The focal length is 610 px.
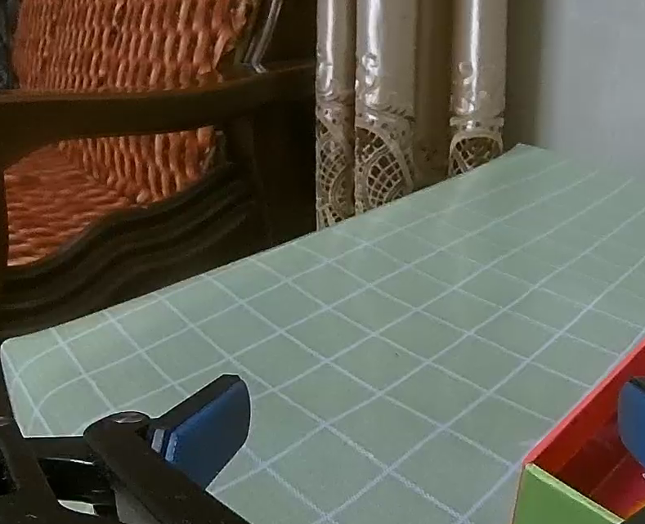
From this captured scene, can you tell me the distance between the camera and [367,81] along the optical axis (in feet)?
2.013

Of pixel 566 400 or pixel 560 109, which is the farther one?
pixel 560 109

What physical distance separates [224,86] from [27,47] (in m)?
1.306

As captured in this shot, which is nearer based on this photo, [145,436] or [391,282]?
[145,436]

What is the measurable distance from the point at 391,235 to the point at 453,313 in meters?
0.107

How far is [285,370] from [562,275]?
18.4cm

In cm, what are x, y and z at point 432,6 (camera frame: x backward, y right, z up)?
(-60.0, 10.9, 27.1)

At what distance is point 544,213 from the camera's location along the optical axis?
0.445 metres

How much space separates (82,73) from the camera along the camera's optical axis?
3.874 ft

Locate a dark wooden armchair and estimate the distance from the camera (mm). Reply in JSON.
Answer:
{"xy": [110, 130], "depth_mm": 583}

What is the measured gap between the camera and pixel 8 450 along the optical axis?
0.281ft

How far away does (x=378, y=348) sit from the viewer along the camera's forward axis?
30.5cm

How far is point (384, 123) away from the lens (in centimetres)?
62.4

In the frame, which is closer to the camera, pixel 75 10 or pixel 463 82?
pixel 463 82

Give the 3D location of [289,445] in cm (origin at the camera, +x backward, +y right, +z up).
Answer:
(-24.6, -1.5, -7.6)

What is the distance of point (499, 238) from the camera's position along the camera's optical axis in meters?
0.412

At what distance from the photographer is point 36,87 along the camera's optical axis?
149.4 centimetres

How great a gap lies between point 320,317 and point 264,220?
1.507 feet
